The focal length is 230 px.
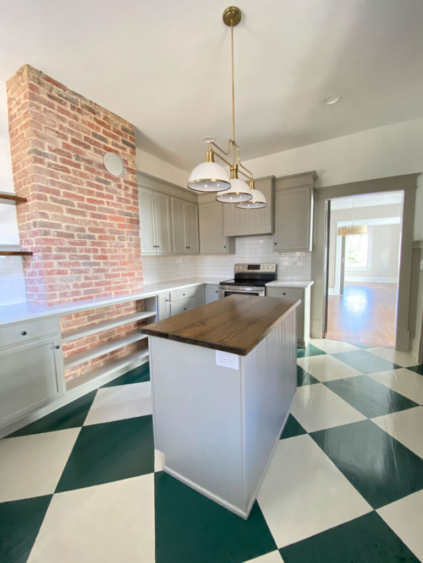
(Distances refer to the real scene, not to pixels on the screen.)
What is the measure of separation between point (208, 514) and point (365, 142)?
4186mm

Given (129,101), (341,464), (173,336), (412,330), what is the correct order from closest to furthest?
1. (173,336)
2. (341,464)
3. (129,101)
4. (412,330)

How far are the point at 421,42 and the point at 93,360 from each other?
407cm

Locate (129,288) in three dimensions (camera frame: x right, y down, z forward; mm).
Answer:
(-1018, 85, 2857)

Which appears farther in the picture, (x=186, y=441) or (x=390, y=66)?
(x=390, y=66)

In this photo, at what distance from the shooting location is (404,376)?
8.09 ft

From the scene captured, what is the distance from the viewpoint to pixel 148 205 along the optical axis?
323 cm

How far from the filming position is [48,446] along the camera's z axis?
1682mm

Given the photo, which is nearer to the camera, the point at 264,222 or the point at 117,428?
the point at 117,428

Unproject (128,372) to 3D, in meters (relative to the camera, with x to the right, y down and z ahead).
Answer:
(-0.99, 1.09, 2.77)

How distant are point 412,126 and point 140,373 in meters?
4.48

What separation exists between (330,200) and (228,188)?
2.60 m

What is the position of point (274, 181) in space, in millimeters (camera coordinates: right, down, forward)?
(930, -1496, 3438)

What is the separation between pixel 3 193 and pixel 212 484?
2744mm

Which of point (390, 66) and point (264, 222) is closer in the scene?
point (390, 66)

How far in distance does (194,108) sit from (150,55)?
28.6 inches

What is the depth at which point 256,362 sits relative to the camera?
4.06ft

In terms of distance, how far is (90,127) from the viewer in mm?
2385

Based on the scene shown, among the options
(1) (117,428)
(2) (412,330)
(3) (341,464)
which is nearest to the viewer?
(3) (341,464)

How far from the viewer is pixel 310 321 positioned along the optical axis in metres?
3.58

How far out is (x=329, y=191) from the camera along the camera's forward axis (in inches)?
132

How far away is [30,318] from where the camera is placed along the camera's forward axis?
1.78m

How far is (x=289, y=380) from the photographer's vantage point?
1.97 m
